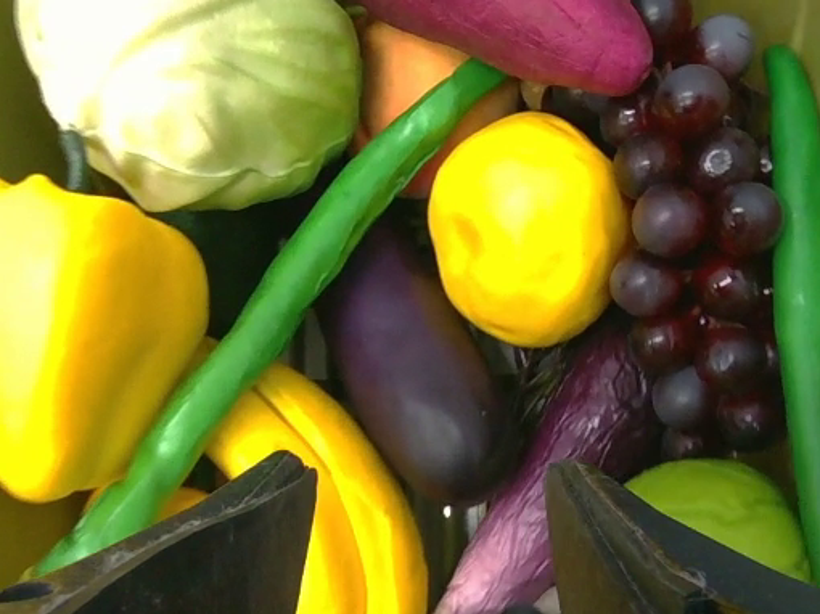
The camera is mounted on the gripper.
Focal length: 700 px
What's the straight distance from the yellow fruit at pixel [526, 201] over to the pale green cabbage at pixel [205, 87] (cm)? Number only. 9.5
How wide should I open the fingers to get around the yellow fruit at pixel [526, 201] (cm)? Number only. 6.4
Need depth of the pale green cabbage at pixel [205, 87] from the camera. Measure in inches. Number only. 7.2
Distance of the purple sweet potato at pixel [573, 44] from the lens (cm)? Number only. 18.7
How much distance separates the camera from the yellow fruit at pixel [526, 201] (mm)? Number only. 208
